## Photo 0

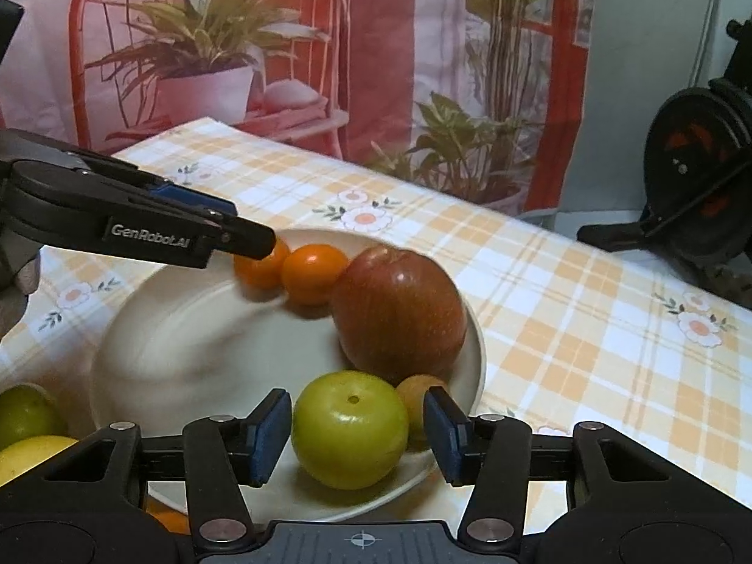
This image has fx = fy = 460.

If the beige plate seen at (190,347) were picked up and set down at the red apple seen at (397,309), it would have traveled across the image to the right.
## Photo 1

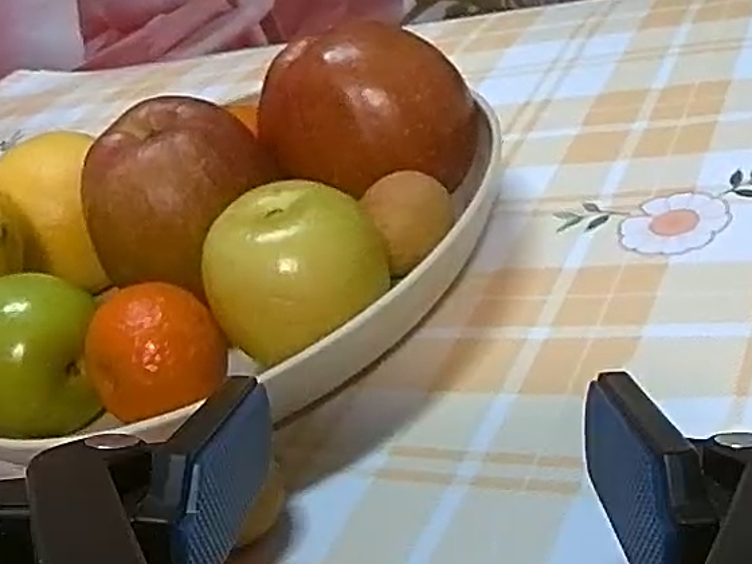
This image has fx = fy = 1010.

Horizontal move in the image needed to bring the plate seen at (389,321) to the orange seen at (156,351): left.
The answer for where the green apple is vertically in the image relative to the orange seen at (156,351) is up.
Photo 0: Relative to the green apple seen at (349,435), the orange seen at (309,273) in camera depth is farther.
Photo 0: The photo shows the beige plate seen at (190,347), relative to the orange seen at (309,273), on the left.
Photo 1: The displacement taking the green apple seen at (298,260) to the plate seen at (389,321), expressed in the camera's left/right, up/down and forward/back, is 21 mm to the right, 14 mm down and 2 mm back.
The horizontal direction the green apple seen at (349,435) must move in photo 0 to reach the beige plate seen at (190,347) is left.
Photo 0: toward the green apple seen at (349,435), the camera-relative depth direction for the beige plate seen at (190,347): closer
